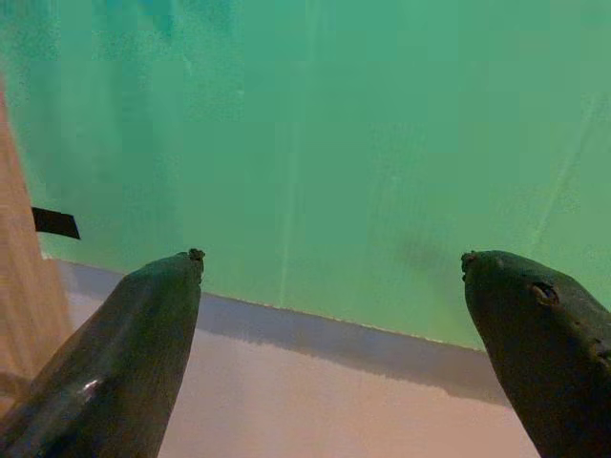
The point at (456, 230) sits 197 mm from the camera.
Seen from the camera, of the point at (257, 218) and the point at (526, 297) the further one is the point at (257, 218).
Relative to the camera, the point at (304, 268) sits at a depth of 224 mm.
